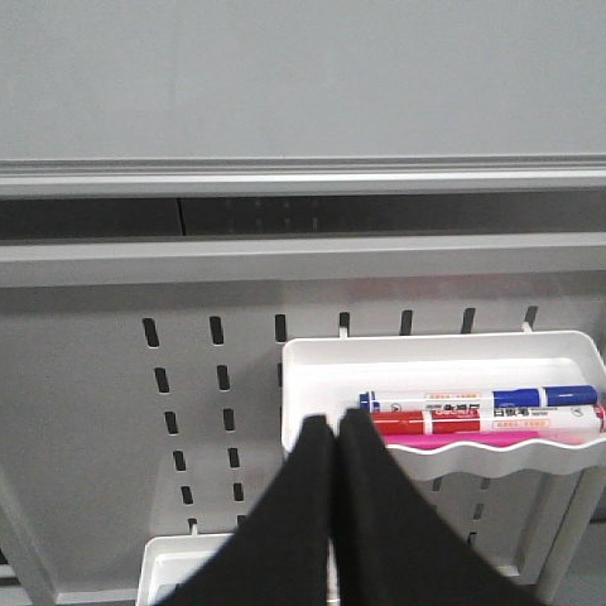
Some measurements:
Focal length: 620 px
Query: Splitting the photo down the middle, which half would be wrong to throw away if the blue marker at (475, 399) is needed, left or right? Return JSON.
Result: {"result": "right"}
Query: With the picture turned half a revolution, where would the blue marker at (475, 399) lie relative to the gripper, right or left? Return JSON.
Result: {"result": "left"}
